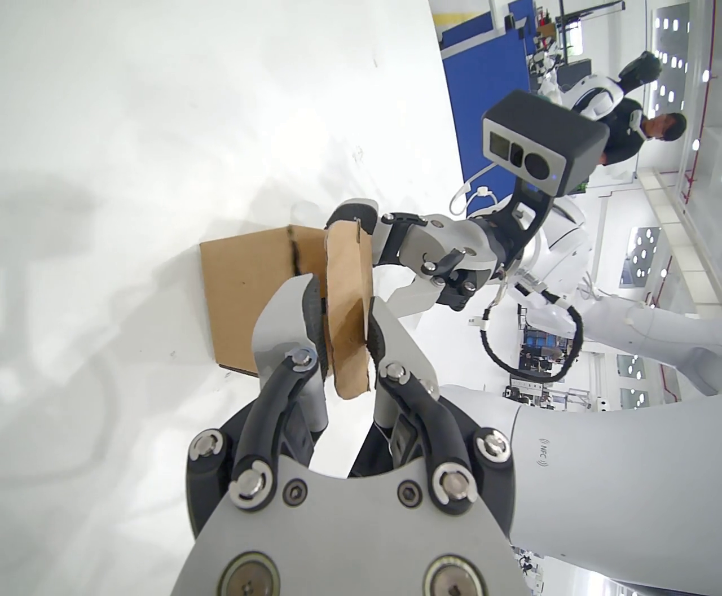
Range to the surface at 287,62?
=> About 0.223 metres
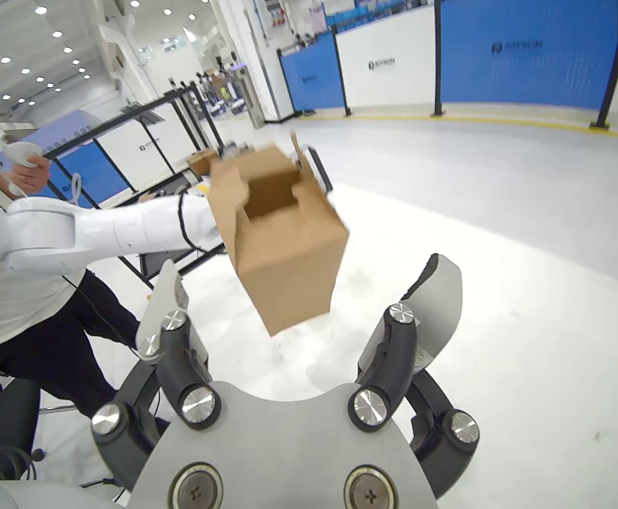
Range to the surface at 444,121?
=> About 2.363 metres
